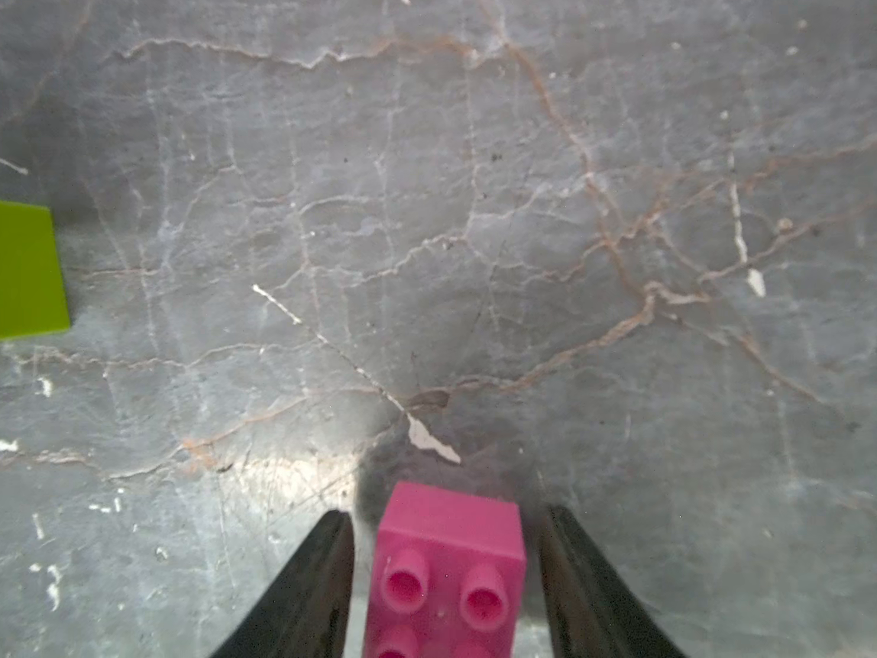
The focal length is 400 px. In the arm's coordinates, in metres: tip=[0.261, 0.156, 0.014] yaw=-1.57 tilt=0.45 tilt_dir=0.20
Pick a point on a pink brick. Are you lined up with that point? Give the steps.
Pink brick: at (449, 562)
Where the gripper would land: (448, 528)
Gap right in the image: about 0.002 m
Gap up in the image: about 0.000 m
Image right, in the arm's axes = (cos(yaw), sin(yaw)) = (cos(-1.57), sin(-1.57)) = (0.001, -1.000)
Image up, in the arm's axes = (-sin(yaw), cos(yaw)) = (1.000, 0.001)
Move = gap right * image right + gap up * image up = 0.002 * (0.001, -1.000) + 0.000 * (1.000, 0.001) = (0.000, -0.002) m
Target = tip + move = (0.261, 0.156) + (0.000, -0.002) = (0.261, 0.154) m
Length of the move = sqrt(0.000^2 + (-0.002)^2) = 0.002 m
Lined up (within 0.02 m)? 0.002 < 0.02, so yes
